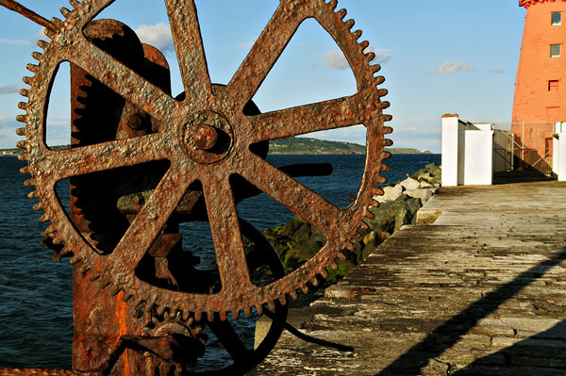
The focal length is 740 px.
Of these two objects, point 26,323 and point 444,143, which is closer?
point 26,323

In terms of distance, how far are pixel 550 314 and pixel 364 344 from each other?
1.91 meters

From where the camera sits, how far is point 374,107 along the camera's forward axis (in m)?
2.50

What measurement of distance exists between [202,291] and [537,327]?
12.3 ft

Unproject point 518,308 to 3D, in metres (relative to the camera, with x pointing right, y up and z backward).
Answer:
(2.09, -1.07, -6.41)

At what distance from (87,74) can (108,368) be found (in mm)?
994

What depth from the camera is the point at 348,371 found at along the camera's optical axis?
187 inches

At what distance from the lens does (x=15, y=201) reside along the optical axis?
5563 centimetres

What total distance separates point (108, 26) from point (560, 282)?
248 inches

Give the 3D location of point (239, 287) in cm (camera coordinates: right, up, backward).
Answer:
(-15, -34, -246)

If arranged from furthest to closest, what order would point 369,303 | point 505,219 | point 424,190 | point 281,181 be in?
1. point 424,190
2. point 505,219
3. point 369,303
4. point 281,181

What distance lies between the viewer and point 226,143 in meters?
2.42

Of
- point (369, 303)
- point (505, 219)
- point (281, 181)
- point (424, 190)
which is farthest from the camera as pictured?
point (424, 190)

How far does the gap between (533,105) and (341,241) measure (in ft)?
112

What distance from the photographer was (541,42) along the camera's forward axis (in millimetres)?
34245

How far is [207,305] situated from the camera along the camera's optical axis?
8.08ft

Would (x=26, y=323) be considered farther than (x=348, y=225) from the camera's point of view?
Yes

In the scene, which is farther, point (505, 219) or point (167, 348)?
point (505, 219)

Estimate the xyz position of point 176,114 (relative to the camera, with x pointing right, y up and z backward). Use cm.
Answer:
(-34, 24, -242)

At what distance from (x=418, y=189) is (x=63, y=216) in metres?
19.0

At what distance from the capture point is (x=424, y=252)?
31.9 feet

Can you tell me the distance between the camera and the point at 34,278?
20963 millimetres

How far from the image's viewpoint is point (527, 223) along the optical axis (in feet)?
42.4
